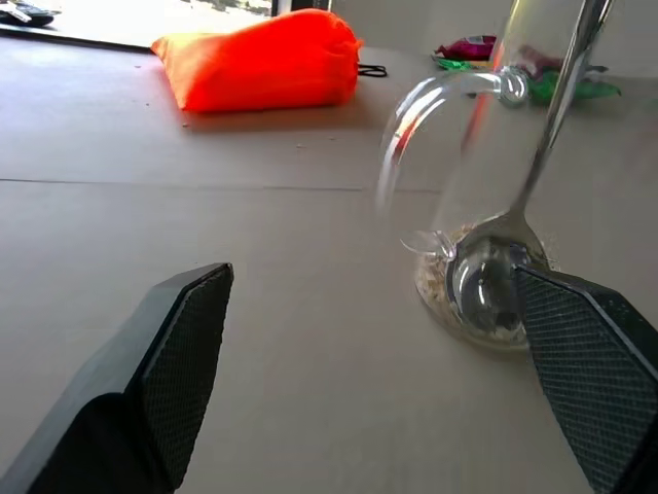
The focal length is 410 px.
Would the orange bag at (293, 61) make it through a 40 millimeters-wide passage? no
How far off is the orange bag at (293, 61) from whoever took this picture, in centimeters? 32.8 centimeters
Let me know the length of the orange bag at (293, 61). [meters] 0.165 meters
